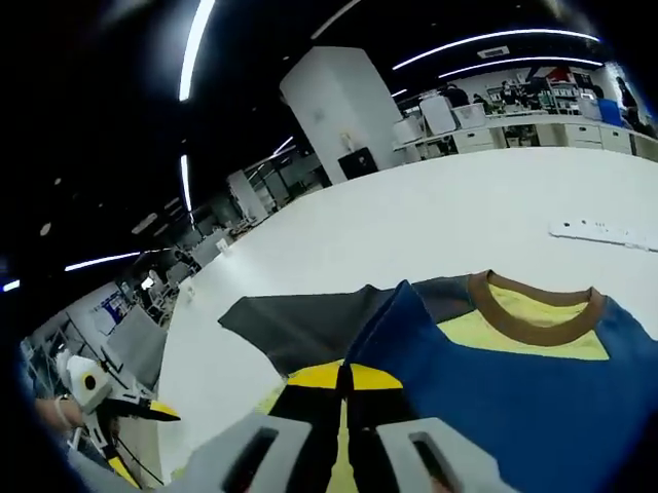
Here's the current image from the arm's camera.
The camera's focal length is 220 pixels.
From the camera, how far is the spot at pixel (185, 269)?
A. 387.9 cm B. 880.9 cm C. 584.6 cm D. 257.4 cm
A. 387.9 cm
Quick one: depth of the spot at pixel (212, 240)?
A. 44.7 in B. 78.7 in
B. 78.7 in
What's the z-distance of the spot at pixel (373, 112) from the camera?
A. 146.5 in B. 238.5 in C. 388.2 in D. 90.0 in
D. 90.0 in
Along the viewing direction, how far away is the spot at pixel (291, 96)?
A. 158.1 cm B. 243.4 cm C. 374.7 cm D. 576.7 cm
B. 243.4 cm
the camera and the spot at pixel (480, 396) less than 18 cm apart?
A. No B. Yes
B. Yes
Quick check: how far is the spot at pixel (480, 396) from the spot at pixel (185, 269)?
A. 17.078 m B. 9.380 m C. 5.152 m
C. 5.152 m
